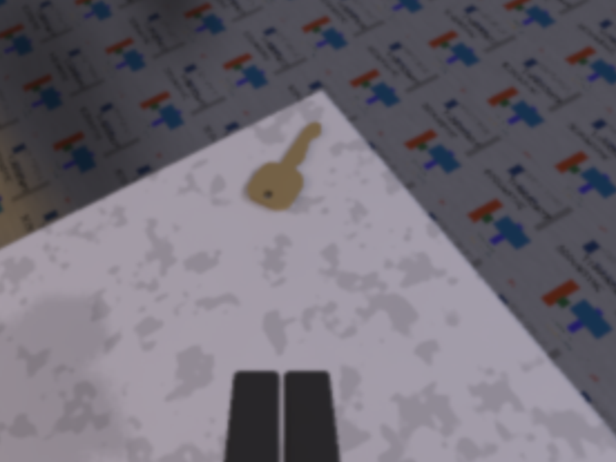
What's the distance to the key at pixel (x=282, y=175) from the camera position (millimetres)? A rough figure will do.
287 mm
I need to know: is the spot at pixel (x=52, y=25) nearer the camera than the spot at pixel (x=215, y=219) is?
no
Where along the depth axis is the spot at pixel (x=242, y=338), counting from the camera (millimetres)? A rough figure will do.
254 mm
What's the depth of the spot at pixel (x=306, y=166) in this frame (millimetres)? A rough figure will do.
292 mm
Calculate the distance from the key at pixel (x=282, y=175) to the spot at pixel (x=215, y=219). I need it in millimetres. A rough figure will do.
31 mm
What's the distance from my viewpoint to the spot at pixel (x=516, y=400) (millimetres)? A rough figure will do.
237 mm
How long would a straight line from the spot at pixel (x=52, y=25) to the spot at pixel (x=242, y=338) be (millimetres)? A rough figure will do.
1345 mm
